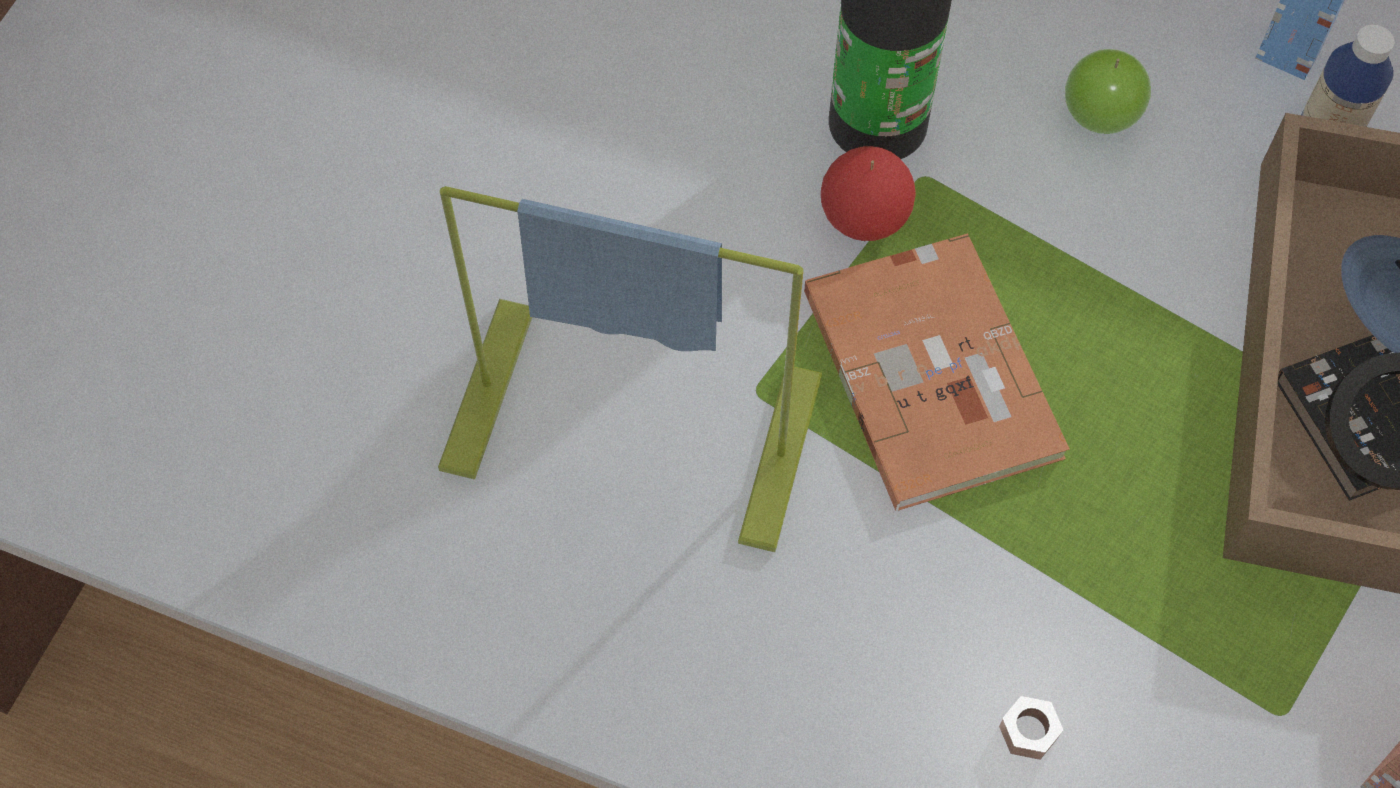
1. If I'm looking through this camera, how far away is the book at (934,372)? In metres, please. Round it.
1.5 metres
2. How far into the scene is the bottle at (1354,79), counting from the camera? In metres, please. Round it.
1.5 metres
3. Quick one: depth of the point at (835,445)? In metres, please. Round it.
1.5 metres
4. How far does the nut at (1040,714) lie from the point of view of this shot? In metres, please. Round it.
1.3 metres
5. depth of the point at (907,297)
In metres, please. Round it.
1.5 metres
